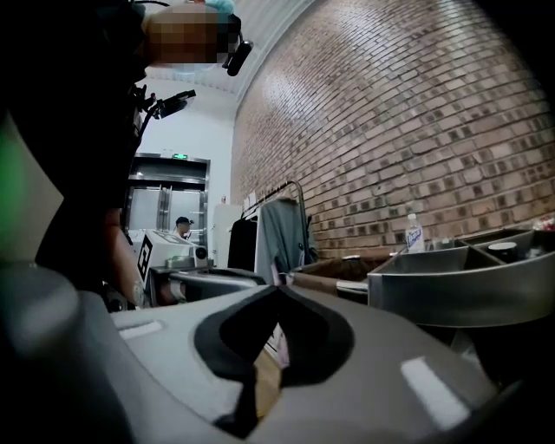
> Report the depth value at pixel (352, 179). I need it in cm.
approx. 66.4 centimetres
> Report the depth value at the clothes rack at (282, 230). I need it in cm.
approx. 66.9 centimetres
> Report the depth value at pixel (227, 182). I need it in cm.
approx. 299.8 centimetres
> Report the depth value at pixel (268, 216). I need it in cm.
approx. 62.5 centimetres
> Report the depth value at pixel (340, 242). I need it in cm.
approx. 72.9 centimetres
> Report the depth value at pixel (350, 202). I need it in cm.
approx. 67.7 centimetres
